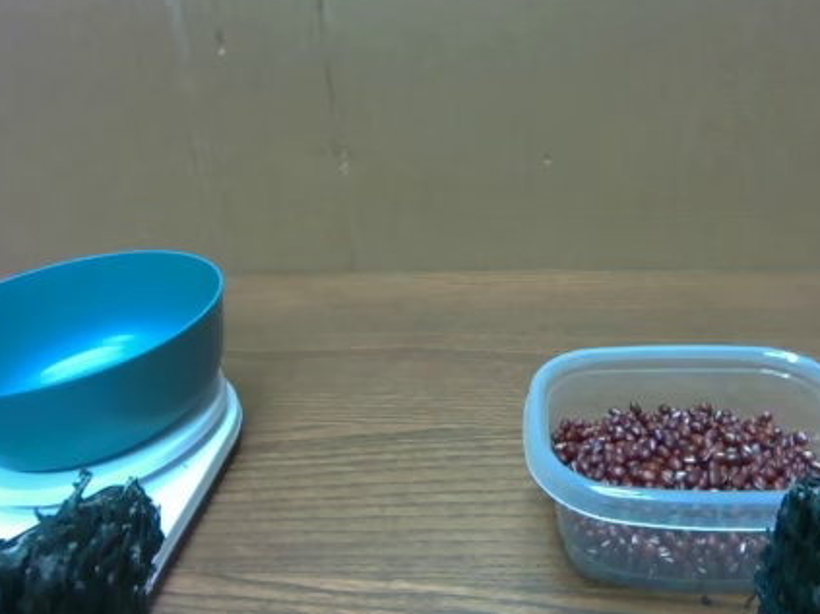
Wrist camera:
sideways offset the bowl at [101, 334] vs gripper
In centimeters, please.
=> 25.3 centimeters to the left, more or less.
If the end effector travels 20 centimeters straight along where it's pointed, does it stop short of the bowl at [101, 334]? Reply YES or NO.
=> YES.
